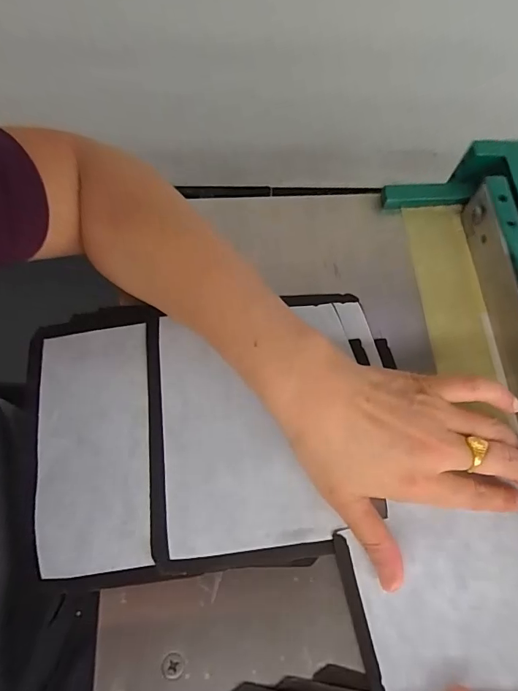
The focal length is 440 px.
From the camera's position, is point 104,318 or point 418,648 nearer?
point 418,648

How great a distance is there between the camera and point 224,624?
0.251 metres

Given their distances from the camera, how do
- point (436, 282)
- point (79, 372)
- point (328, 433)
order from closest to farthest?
point (328, 433)
point (79, 372)
point (436, 282)

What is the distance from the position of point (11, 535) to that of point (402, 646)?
23.6 cm

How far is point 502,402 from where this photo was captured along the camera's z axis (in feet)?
0.831

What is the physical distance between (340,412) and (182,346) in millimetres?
123

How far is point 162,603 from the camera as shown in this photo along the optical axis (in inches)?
9.93

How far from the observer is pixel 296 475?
27.1 centimetres

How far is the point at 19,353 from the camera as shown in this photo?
1.617 feet

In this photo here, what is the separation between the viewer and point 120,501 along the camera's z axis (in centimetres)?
26.9

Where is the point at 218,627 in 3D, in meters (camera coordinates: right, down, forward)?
(-0.023, 0.157, 0.250)

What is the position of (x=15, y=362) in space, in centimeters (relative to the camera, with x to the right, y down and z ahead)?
(-27.3, 1.9, 49.5)

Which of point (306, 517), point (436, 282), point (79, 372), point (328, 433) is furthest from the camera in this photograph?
point (436, 282)

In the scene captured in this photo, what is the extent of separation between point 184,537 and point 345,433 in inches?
4.43

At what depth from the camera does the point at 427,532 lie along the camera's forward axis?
269 millimetres

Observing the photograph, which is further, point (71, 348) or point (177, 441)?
point (71, 348)

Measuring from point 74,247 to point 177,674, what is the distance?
10.66 inches

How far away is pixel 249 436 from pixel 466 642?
0.163 metres

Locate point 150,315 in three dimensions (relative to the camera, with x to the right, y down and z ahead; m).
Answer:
(-0.077, -0.021, 0.313)

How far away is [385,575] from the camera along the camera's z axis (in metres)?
0.248

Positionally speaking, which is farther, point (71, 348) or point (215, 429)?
point (71, 348)

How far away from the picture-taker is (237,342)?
0.820 ft

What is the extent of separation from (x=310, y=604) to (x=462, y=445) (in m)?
0.125
